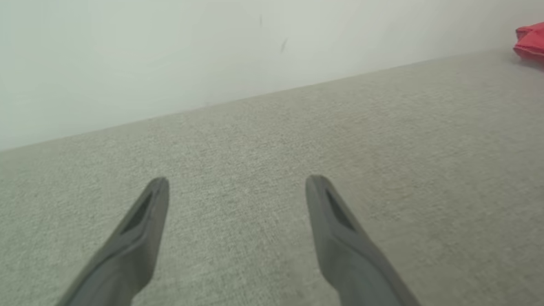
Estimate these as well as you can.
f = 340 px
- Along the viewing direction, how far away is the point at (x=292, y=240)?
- 15.1 cm.
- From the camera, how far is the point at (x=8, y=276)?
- 13.5 cm.
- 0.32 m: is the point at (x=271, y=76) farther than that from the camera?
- Yep.
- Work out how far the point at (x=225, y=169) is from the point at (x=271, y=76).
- 31.8 cm.
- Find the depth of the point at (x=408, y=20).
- 54.6 cm.
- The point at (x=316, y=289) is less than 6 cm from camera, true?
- Nope.
